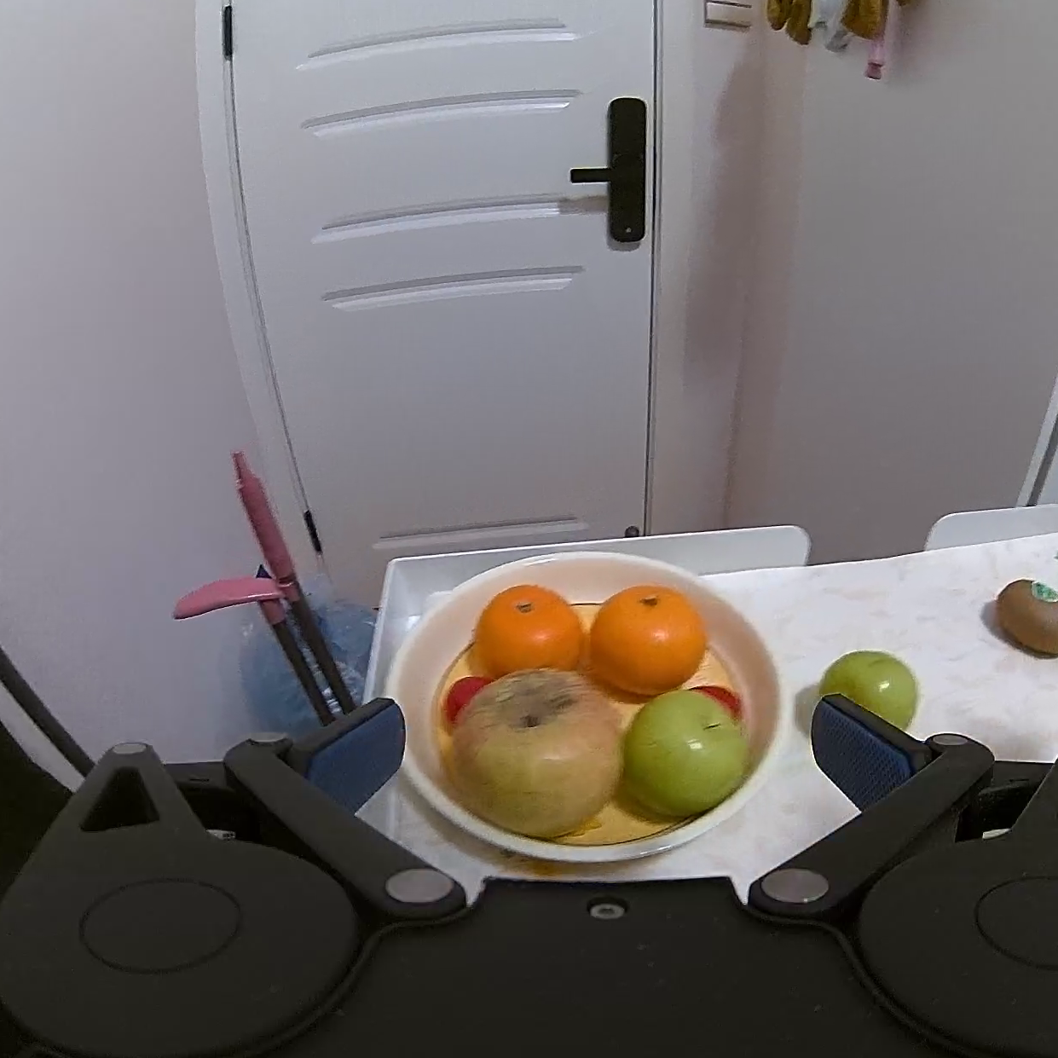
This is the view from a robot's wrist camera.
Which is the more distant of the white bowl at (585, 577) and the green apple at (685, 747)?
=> the white bowl
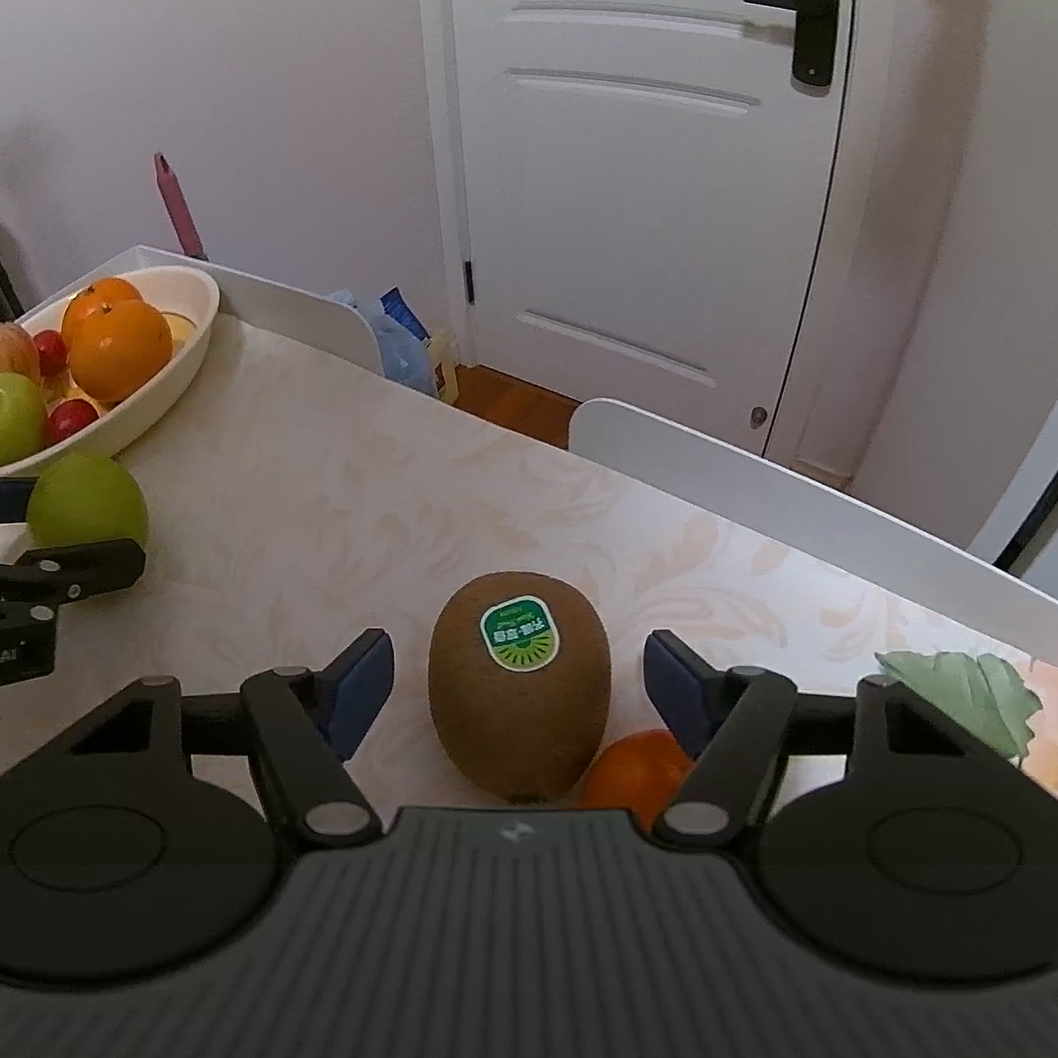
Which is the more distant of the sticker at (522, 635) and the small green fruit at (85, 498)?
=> the small green fruit
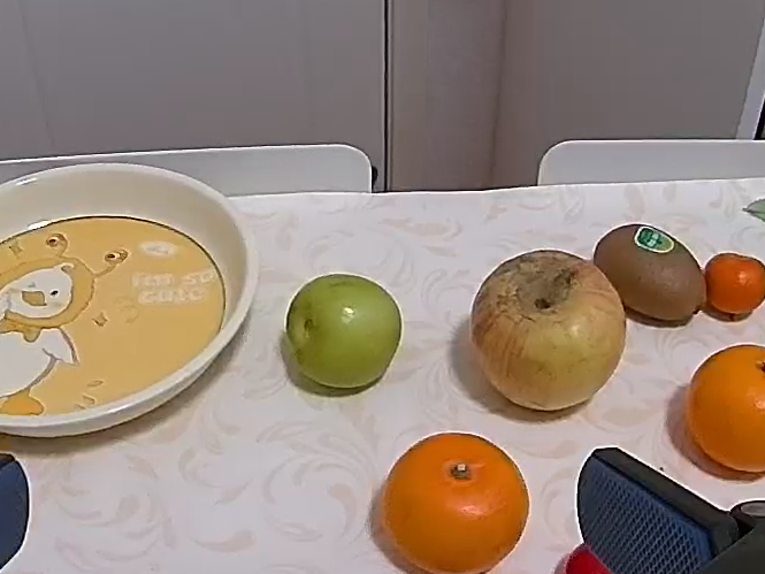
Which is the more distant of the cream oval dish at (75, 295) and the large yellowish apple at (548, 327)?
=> the cream oval dish
